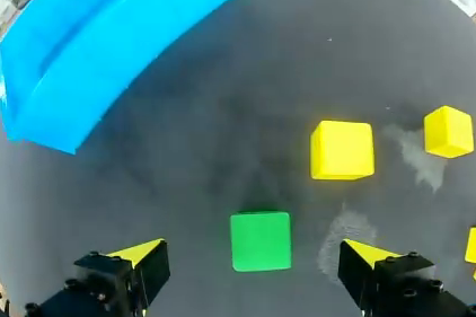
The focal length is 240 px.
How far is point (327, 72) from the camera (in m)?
0.160
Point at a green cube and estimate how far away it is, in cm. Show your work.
Position in the image: (259, 240)
Endpoints: (231, 243), (291, 239)
Span in the image = √((291 − 231)² + (243 − 239)²) = 60 px
Real span ≈ 2.9 cm
Distance from the camera = focal length × real span / span in the image = 240 × 2.9 / 60 = 11.6 cm
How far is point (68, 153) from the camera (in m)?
0.152
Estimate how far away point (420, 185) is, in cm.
14.4
